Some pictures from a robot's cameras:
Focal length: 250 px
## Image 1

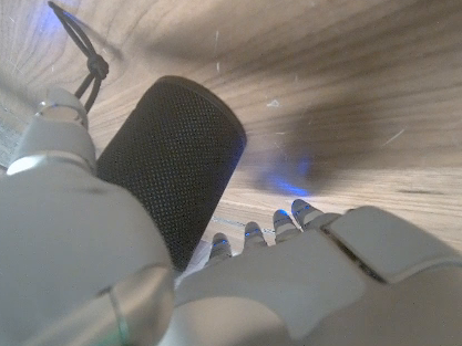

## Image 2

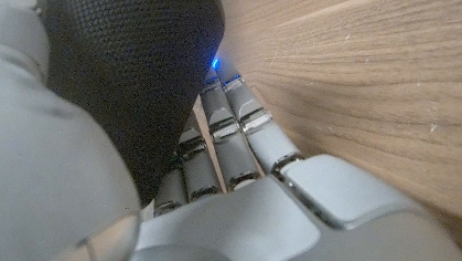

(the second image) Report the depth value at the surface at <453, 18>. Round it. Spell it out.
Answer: Six inches
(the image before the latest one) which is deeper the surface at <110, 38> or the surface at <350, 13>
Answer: The surface at <110, 38>
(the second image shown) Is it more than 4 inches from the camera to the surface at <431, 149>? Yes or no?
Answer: Yes
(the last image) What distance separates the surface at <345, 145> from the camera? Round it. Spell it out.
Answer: Seven inches
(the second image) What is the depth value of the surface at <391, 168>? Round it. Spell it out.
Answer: Six inches
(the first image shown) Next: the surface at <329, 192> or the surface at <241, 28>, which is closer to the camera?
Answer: The surface at <241, 28>
